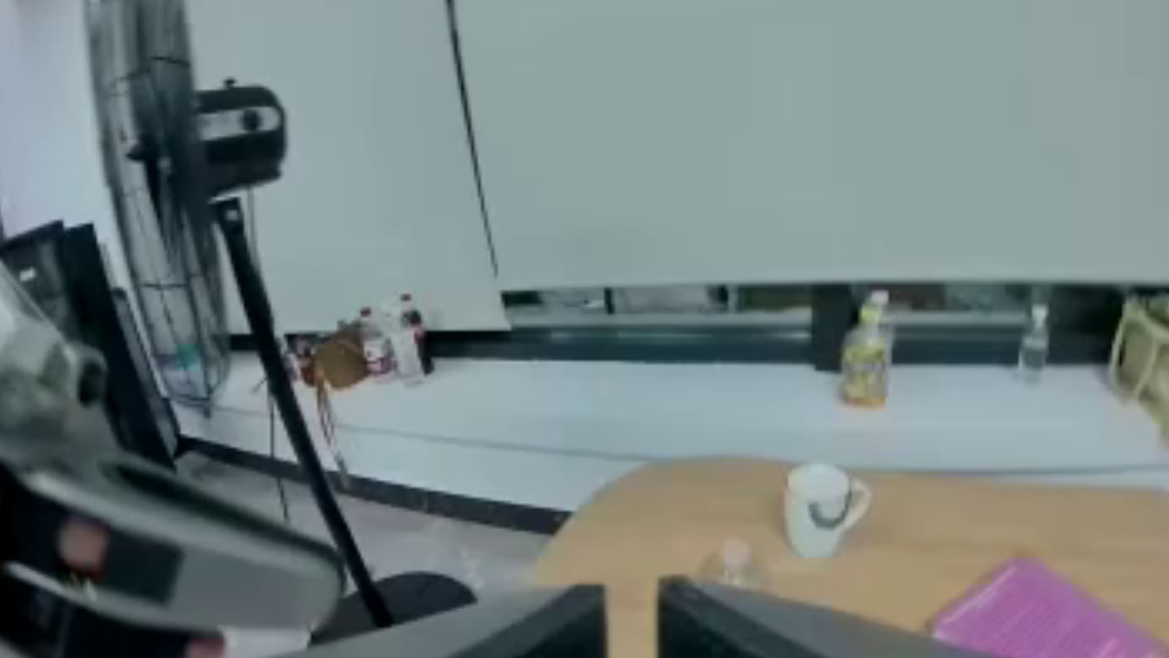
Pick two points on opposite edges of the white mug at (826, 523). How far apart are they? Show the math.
Actual span ≈ 10.5 cm
Opposite edges: (826, 465), (826, 556)
Span in the image = 556 - 465 = 91 px
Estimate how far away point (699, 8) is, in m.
0.929
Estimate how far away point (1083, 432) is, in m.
0.797
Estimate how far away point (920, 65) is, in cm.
84.4
